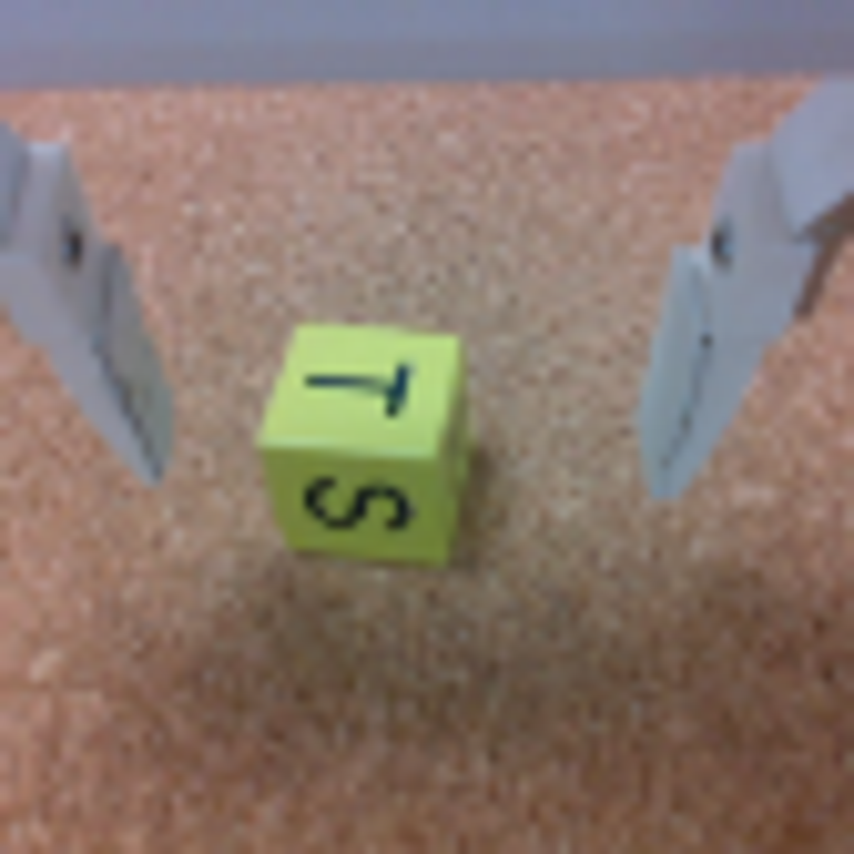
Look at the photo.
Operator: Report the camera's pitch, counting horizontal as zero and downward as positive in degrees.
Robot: Approximately 47 deg.
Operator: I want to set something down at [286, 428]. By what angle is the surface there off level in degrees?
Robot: Approximately 1 deg.
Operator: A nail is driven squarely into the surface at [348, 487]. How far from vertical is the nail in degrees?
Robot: Approximately 89 deg.
